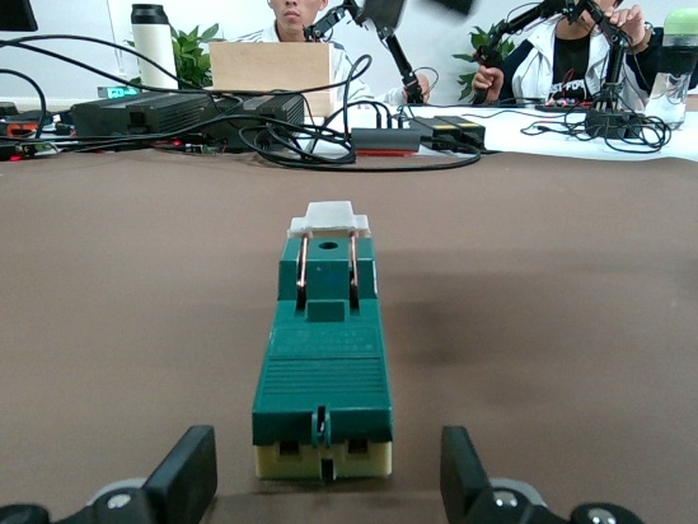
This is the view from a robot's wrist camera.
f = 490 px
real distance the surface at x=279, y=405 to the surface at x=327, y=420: 0.6 in.
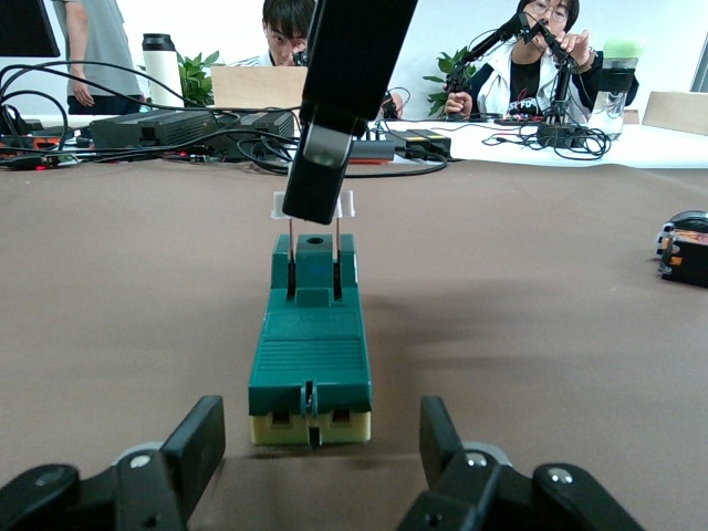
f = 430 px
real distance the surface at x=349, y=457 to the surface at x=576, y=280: 8.4 in.
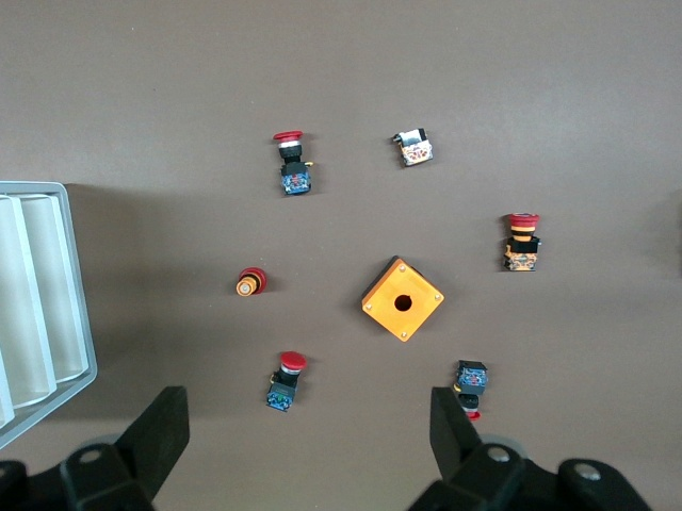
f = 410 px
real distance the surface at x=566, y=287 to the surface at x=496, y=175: 7.4 in.
